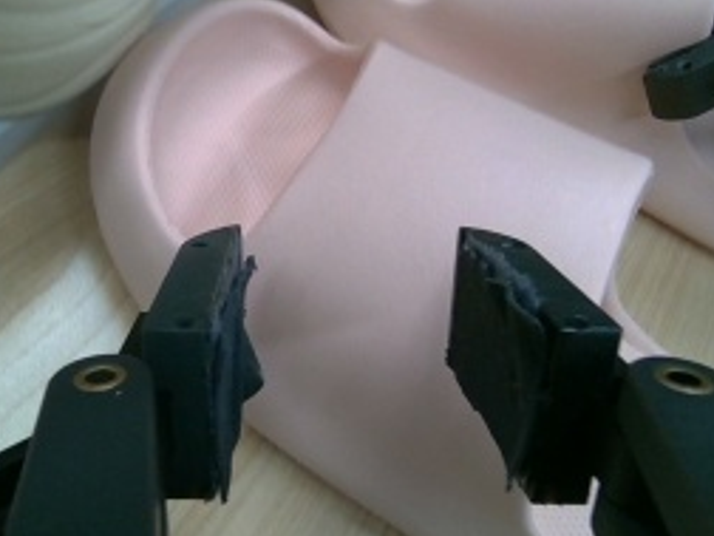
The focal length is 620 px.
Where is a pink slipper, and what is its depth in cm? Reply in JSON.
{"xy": [290, 134], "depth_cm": 18.7}
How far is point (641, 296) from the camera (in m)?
0.236
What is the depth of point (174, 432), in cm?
7.5
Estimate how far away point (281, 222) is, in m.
0.144
